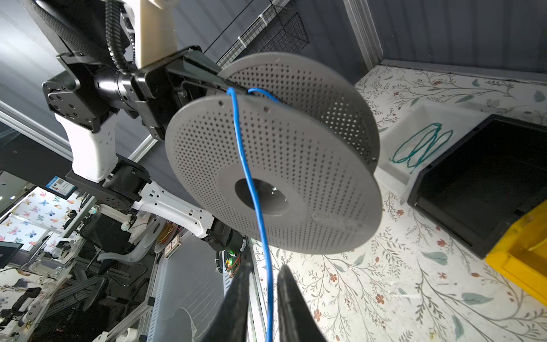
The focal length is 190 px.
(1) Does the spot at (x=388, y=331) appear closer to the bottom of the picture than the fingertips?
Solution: yes
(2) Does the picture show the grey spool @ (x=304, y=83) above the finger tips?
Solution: yes
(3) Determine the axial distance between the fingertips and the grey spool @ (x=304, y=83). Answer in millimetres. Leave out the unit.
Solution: 109
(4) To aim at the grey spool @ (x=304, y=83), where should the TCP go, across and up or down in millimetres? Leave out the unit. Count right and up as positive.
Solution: [36, 74]
